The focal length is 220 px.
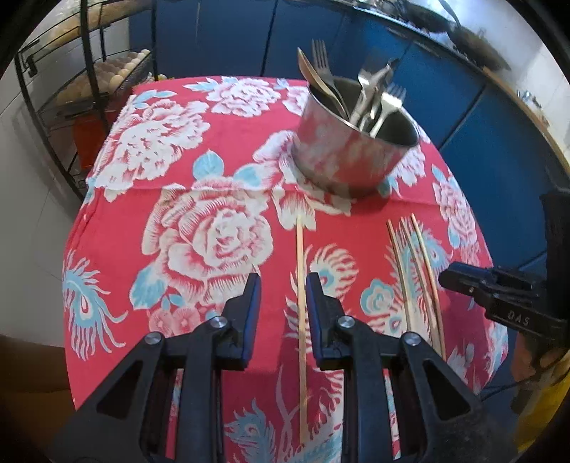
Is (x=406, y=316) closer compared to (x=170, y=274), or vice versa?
(x=170, y=274)

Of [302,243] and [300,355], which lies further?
[302,243]

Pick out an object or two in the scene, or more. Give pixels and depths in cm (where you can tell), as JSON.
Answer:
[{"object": "lone chopstick", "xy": [300, 285]}, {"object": "floral tablecloth", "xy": [228, 150], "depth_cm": 21.9}]

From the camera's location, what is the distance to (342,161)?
18.0cm

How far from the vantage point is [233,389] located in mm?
117

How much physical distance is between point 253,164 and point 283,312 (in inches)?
5.70

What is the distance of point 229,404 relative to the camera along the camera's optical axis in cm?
11.0

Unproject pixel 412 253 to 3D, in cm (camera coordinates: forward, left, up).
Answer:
(20.2, -13.9, -2.8)

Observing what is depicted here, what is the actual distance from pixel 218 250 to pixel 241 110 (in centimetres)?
19.9

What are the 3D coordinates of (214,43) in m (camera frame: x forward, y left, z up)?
(0.798, 0.346, 0.951)

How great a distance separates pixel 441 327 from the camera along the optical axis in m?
0.166

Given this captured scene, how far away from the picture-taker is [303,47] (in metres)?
0.915

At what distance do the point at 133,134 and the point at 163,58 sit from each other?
1054 millimetres

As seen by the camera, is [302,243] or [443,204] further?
[443,204]

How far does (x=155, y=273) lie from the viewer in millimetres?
144

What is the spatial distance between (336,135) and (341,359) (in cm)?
15.7

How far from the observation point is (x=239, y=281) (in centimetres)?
15.7

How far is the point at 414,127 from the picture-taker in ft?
0.602
